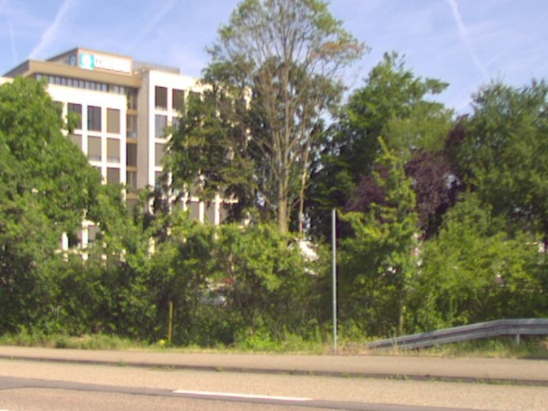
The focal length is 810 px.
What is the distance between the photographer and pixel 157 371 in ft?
62.0

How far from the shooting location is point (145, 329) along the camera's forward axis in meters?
25.7

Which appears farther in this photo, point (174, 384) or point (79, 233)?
point (79, 233)

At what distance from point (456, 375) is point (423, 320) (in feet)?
27.2

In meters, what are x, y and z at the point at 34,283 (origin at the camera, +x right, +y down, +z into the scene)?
(-8.72, 2.72, 28.79)

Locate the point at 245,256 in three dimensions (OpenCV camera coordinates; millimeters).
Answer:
(-839, 1448, 23505)

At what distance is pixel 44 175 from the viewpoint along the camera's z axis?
40.0 metres

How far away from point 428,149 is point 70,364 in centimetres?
2016

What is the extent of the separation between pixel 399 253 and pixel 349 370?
6897 millimetres

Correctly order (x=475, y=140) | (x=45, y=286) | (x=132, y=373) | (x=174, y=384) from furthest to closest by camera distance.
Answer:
1. (x=475, y=140)
2. (x=45, y=286)
3. (x=132, y=373)
4. (x=174, y=384)

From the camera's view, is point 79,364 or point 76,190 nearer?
point 79,364

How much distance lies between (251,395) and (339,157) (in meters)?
33.7

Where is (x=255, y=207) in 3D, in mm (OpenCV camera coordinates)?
(-1165, 167, 48134)

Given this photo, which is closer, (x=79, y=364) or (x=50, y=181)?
(x=79, y=364)

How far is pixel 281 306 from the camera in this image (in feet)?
84.9

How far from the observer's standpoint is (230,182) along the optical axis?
41.5 metres

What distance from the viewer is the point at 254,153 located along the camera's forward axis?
161 feet

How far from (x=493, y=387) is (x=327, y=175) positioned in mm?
31469

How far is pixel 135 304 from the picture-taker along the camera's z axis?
82.9 feet

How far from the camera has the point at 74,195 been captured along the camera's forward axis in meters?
40.7

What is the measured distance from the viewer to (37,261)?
2829 centimetres

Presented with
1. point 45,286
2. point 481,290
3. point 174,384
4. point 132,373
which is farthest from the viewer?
point 45,286

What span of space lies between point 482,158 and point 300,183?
11237 millimetres
